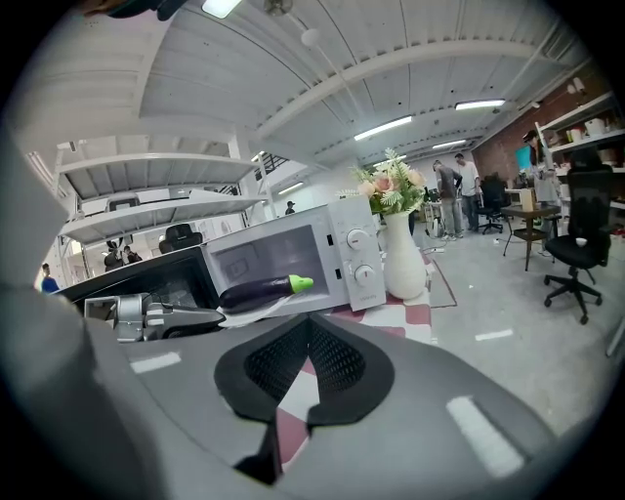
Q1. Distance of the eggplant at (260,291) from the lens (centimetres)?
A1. around 21.1 cm

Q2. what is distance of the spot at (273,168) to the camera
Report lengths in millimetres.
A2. around 4551 mm

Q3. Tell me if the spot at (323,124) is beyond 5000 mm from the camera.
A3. no

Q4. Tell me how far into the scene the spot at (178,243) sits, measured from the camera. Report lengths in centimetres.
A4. around 127.9 cm

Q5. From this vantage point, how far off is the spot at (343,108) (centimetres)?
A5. around 209.2 cm

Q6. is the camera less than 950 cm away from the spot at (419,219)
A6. yes

